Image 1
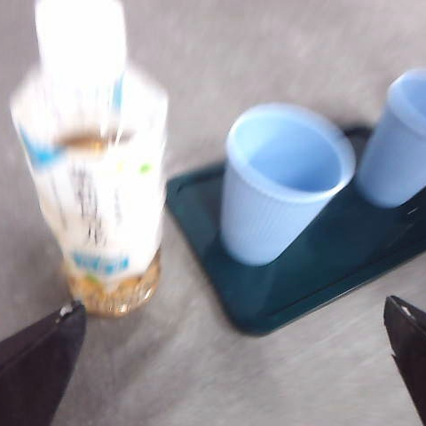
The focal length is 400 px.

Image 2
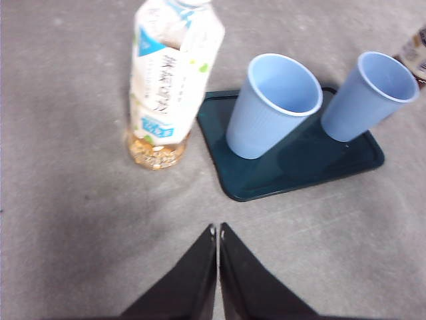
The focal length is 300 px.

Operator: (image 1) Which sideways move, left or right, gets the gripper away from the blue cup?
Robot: Left.
